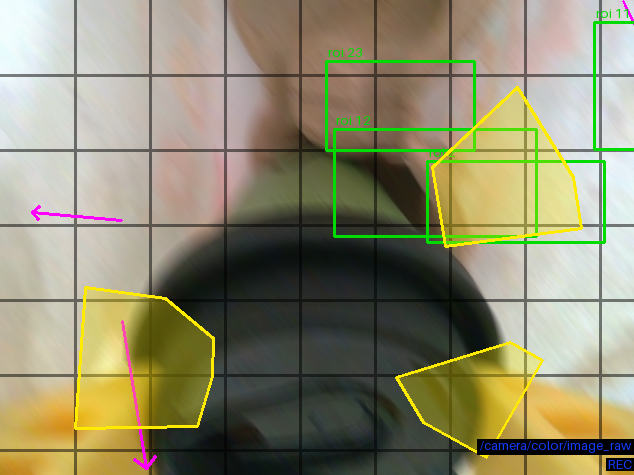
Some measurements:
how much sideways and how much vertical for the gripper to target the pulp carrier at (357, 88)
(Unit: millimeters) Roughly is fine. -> right by 11mm, up by 62mm
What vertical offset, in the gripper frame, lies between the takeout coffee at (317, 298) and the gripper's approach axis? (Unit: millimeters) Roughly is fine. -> up by 32mm
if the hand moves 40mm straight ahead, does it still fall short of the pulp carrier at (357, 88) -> yes
